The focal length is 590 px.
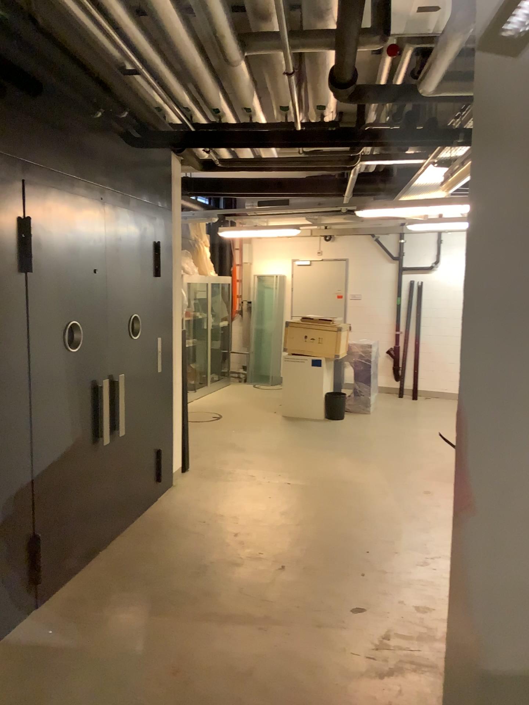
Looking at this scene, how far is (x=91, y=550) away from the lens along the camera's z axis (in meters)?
3.98

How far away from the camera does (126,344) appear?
14.9 feet

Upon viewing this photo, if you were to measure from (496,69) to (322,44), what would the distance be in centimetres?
217

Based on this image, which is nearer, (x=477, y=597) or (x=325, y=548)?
(x=477, y=597)

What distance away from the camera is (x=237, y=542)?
4.22m

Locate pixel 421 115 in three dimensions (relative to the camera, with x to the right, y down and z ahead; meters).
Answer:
(0.61, -0.88, 2.25)

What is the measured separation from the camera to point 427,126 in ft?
7.32

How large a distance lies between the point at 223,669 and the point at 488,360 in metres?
0.51

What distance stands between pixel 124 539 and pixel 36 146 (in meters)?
2.90

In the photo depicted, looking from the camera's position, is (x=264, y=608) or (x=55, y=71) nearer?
(x=55, y=71)

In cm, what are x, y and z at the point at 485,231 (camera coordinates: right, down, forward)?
(31, -16, 83)

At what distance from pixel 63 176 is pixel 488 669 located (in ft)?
7.34

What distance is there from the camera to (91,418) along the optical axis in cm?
406

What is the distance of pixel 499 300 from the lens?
0.76 m

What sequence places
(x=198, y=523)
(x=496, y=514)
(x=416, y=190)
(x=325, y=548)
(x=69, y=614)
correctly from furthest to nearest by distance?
(x=198, y=523)
(x=325, y=548)
(x=69, y=614)
(x=416, y=190)
(x=496, y=514)

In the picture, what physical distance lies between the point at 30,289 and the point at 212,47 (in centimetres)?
145

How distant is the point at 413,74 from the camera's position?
243cm

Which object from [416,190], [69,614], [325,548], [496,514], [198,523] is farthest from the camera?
[198,523]

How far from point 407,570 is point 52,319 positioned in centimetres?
277

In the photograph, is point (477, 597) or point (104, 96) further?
point (104, 96)

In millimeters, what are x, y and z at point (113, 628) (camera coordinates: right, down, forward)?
(-814, 1532, 3174)

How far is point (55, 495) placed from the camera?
3.55 metres

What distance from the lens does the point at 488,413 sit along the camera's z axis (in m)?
0.79
